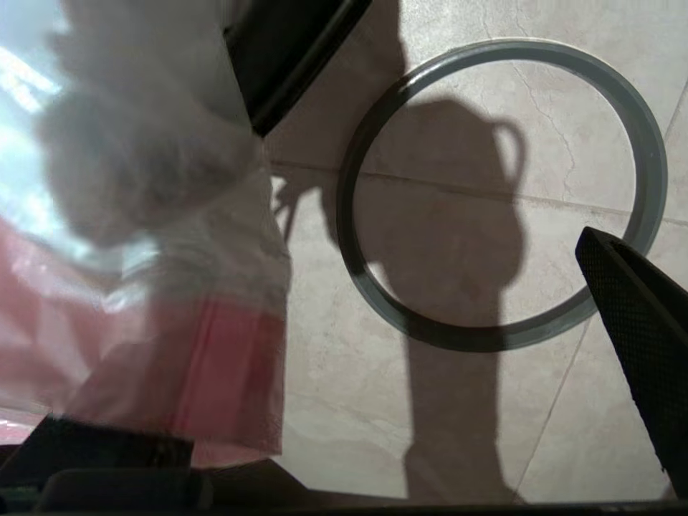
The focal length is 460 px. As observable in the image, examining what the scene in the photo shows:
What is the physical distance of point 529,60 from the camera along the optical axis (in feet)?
1.02

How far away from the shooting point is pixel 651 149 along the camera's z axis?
13.12 inches

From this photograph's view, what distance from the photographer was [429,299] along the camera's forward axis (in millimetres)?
401

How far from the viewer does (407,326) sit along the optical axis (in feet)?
1.36

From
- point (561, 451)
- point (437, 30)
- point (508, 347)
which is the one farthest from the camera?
point (561, 451)

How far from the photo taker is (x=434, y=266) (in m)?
0.39

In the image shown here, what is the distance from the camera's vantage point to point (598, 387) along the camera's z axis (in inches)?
17.22

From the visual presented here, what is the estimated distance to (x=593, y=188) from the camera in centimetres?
35.0

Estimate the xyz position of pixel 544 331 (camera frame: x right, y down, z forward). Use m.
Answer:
(0.184, 0.067, 0.410)

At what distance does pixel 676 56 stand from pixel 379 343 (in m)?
0.32

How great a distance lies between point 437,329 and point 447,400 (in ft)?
0.29

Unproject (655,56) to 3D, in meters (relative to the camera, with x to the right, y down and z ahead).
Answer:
(0.217, -0.140, 0.305)

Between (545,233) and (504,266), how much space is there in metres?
0.04

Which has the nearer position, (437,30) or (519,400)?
(437,30)

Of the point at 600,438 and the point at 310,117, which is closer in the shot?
the point at 310,117

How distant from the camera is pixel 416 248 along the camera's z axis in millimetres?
381

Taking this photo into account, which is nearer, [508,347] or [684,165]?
[684,165]

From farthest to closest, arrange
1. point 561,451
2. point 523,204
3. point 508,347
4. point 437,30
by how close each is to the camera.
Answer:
point 561,451 > point 508,347 > point 523,204 > point 437,30

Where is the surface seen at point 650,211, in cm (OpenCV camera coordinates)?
(24.8, -3.7, 35.5)

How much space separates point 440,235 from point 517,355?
0.486 ft

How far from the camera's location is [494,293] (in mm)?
396

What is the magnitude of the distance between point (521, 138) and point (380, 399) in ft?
0.90

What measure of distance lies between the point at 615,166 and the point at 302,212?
0.806 feet
